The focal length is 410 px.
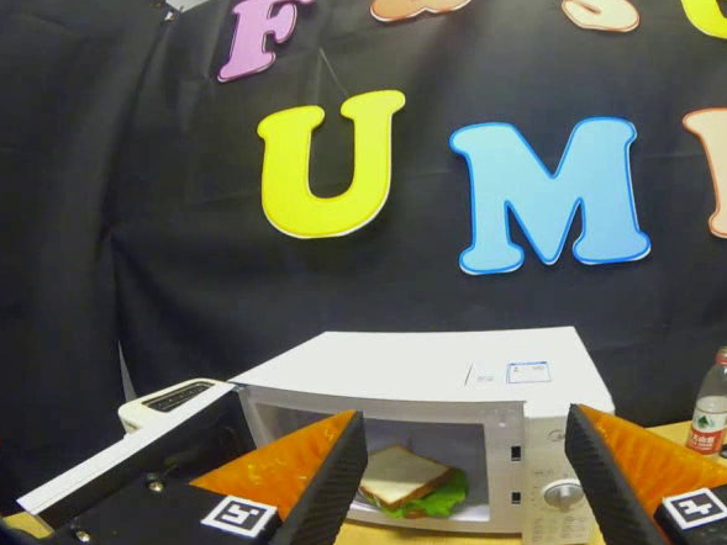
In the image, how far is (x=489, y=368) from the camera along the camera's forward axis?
1.384 ft

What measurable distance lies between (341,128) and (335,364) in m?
0.505

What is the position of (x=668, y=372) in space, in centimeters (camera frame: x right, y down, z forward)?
(53.0, 22.2, 53.3)

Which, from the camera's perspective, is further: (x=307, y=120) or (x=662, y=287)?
(x=307, y=120)

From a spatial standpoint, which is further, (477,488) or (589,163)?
(589,163)

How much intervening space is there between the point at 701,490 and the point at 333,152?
0.767 metres

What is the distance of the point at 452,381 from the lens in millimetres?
394

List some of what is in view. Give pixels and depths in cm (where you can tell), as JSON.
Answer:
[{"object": "water bottle", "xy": [711, 402]}, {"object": "white microwave oven", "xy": [431, 377], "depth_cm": 41.5}, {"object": "white toaster", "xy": [172, 398]}, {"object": "sandwich", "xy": [406, 481], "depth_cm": 41.3}]

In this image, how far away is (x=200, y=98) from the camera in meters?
0.826

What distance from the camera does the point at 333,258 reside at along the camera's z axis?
0.741m

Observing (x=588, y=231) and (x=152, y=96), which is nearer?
(x=588, y=231)

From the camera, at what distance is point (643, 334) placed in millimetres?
554

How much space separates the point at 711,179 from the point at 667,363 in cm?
40.1

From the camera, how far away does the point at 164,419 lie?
0.328 meters

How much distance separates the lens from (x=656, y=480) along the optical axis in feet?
0.241

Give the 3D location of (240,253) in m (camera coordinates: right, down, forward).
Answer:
(-0.263, -0.042, 0.809)

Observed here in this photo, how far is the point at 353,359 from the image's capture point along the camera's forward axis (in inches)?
20.44

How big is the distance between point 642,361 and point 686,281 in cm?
18.4
